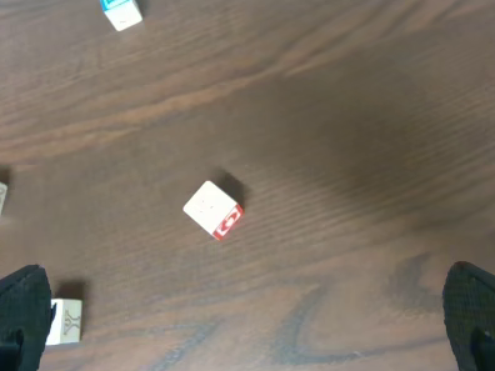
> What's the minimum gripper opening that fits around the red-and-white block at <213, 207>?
3.8 cm.
